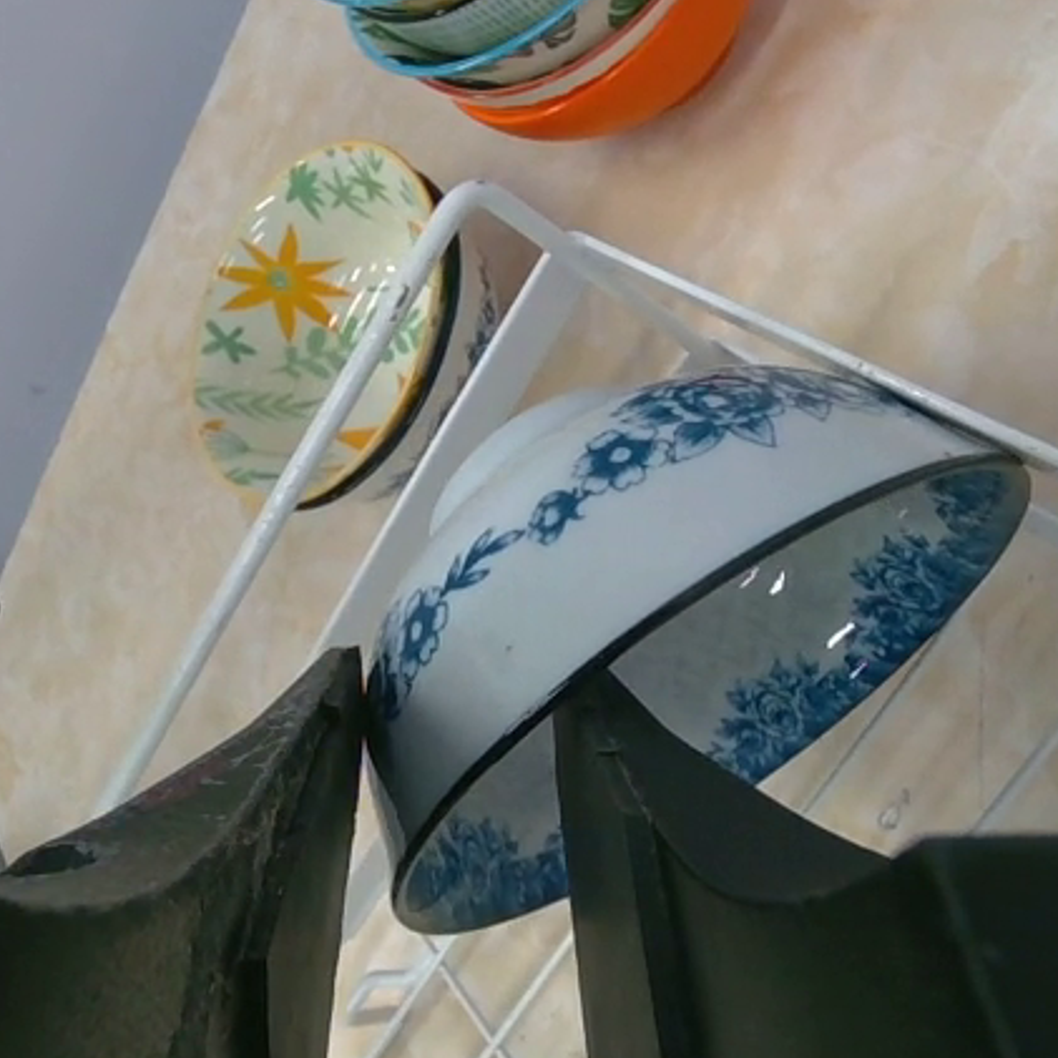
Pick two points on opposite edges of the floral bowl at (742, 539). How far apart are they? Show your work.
Real span ≈ 8.6 cm
Edge pixels: (376, 765), (948, 428)
Span in the image = √((948 - 376)² + (765 - 428)²) = 664 px
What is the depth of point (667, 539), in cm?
11.2
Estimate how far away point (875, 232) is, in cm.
26.5
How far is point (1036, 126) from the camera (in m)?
0.242
